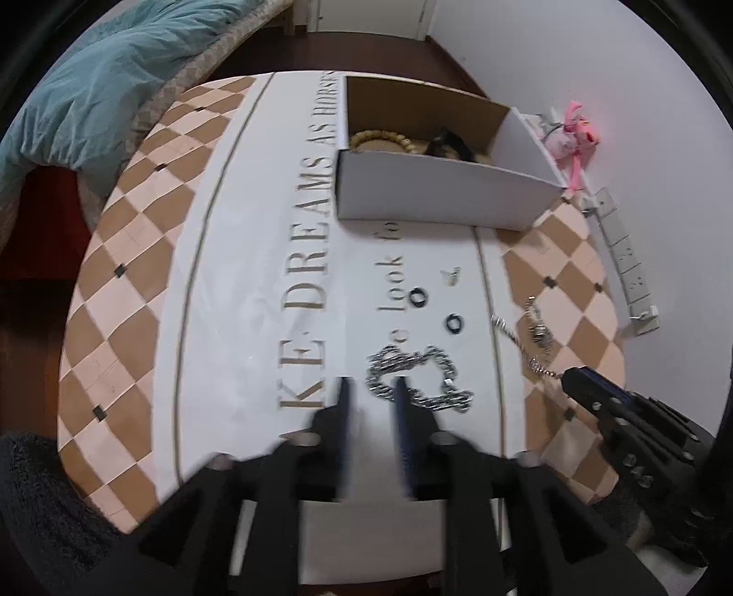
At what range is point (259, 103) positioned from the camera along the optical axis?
0.837 ft

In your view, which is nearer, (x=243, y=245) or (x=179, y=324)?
(x=179, y=324)

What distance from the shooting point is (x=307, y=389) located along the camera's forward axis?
167 millimetres

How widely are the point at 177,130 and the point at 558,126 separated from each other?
0.98 metres

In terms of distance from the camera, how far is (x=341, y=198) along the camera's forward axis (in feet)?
0.61

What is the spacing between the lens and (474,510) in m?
0.05

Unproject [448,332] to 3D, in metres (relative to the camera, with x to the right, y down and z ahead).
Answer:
(0.057, 0.015, 0.192)

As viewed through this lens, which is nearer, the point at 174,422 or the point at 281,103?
the point at 174,422

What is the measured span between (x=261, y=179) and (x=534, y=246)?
26.0cm

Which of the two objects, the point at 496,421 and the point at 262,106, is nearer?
the point at 496,421

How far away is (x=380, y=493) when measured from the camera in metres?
0.15

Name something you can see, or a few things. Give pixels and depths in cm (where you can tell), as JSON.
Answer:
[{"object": "beaded bracelet", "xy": [382, 135]}, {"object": "chunky silver chain", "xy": [418, 378]}, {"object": "printed tablecloth", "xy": [257, 257], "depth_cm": 19.1}, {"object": "open white cardboard box", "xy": [439, 193], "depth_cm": 18.5}]

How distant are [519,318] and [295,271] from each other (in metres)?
0.18

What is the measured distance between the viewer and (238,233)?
19.5cm

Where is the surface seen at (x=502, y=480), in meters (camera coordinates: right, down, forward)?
(0.040, 0.050, 0.065)

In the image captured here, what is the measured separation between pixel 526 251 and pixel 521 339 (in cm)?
8.8

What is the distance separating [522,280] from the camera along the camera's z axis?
217 millimetres

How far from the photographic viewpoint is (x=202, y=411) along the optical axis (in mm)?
151
